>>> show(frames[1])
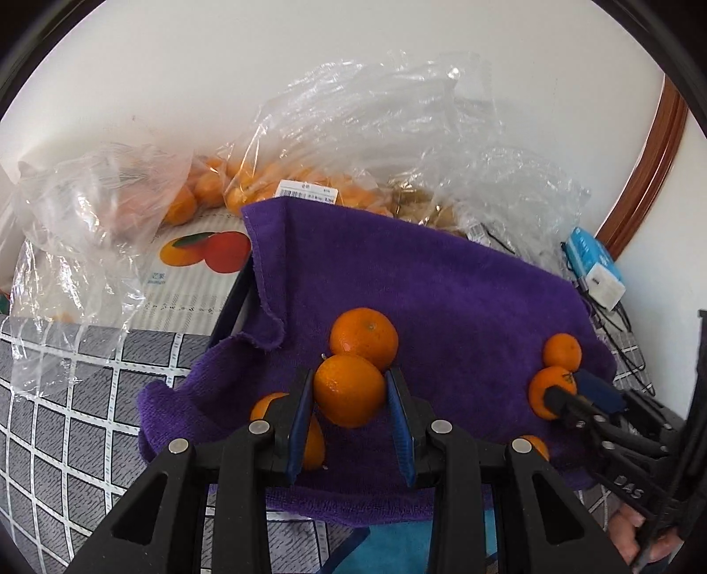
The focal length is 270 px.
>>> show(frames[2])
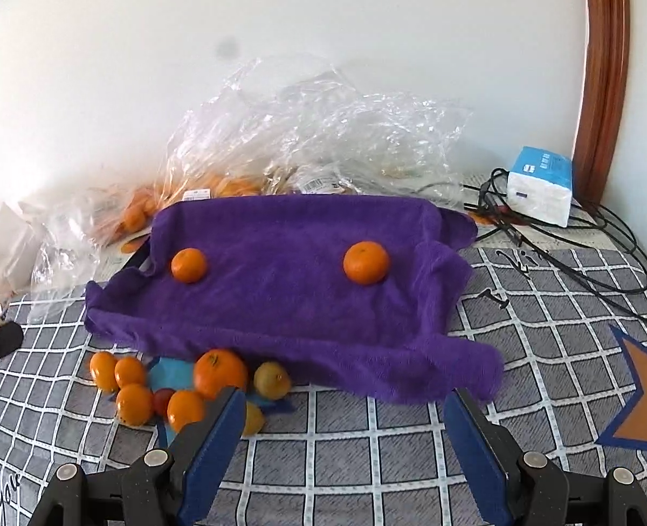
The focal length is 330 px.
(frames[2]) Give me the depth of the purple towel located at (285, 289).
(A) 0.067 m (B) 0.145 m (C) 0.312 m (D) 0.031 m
C
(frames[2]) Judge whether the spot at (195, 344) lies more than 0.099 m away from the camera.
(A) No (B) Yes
B
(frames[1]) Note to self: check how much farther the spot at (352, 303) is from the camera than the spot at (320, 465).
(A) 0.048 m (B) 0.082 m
B
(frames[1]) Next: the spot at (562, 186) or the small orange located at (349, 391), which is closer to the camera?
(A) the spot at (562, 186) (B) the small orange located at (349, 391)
B
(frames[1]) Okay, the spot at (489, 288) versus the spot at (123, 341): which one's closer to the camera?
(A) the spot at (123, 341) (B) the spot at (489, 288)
A
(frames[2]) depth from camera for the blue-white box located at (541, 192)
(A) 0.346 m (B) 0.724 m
A
